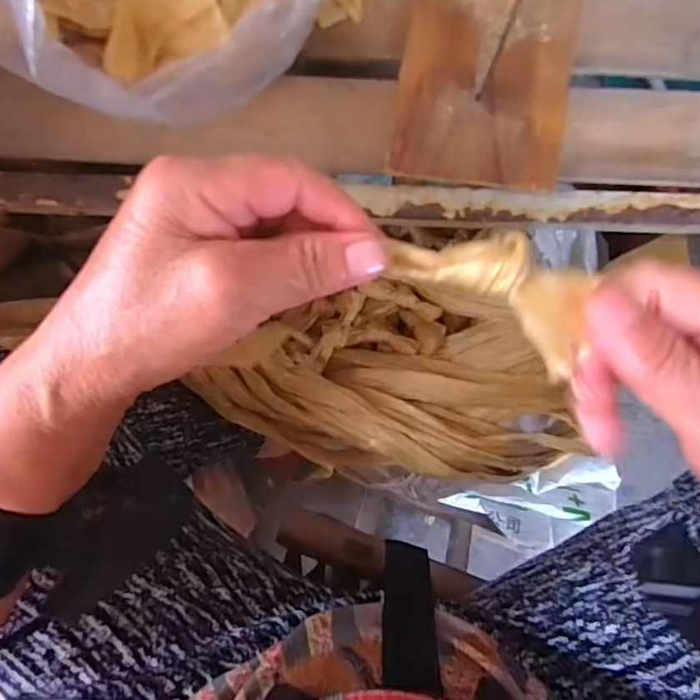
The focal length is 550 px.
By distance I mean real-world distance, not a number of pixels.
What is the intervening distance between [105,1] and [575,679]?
1.557 feet

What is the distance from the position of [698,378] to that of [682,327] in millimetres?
19

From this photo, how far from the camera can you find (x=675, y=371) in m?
0.164

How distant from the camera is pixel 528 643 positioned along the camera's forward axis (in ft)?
1.240

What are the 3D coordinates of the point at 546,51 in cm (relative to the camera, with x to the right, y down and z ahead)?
(11.9, -18.2, 30.5)

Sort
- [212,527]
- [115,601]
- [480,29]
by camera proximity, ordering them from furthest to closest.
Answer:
1. [212,527]
2. [115,601]
3. [480,29]

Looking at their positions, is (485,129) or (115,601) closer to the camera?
(485,129)

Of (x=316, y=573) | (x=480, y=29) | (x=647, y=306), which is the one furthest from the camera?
(x=316, y=573)

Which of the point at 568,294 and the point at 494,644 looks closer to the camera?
the point at 568,294

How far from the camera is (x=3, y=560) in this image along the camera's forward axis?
0.699 ft

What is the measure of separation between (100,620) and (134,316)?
24.9 cm

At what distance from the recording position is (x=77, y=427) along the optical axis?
19.7 centimetres

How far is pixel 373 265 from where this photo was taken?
0.193m

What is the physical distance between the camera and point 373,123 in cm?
32.1

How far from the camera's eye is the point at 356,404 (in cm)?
47.0

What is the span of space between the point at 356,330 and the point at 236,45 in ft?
0.912

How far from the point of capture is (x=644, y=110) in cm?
31.6

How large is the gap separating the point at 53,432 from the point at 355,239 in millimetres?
118

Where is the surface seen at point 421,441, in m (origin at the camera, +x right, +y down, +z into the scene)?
(0.058, 0.067, 0.456)

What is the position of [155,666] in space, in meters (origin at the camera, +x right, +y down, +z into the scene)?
(-0.112, 0.177, 0.359)

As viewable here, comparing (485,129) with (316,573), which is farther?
(316,573)

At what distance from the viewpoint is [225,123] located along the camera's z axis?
304 millimetres

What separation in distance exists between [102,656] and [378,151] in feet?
1.087
